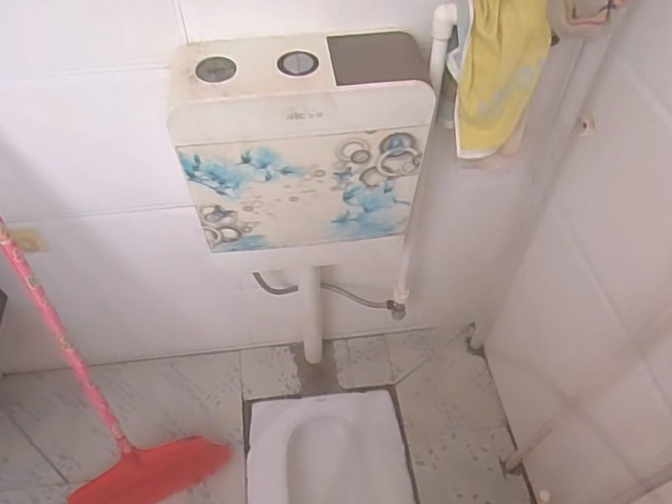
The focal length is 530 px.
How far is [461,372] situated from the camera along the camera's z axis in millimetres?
1462

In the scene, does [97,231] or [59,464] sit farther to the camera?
[59,464]

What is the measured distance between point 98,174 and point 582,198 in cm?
88.8

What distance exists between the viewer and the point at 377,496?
52.98 inches

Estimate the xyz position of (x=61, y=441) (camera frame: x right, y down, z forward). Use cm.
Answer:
(-70.9, 48.9, 135.0)

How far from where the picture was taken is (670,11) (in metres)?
0.685

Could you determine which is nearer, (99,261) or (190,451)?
(99,261)

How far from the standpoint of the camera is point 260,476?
1.308 m

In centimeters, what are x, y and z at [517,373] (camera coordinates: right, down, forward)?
(44.6, 29.8, 131.9)

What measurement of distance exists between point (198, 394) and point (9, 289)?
1.742ft

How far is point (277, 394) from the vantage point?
142.6cm

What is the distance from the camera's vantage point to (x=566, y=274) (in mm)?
1014

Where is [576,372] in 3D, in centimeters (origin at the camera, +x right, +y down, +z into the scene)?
(47.2, 23.8, 106.1)

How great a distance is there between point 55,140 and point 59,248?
239 mm

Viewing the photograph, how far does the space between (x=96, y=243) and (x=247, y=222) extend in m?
0.426

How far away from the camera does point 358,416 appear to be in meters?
1.419

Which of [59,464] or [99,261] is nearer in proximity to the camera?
[99,261]

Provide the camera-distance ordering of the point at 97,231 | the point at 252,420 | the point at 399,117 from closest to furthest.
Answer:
the point at 399,117 < the point at 97,231 < the point at 252,420

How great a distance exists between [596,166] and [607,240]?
0.120 meters

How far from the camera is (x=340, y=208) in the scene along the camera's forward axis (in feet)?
2.854

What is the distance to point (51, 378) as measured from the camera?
137.9 cm

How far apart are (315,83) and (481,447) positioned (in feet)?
3.451

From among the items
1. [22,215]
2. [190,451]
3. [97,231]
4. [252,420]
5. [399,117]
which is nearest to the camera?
[399,117]
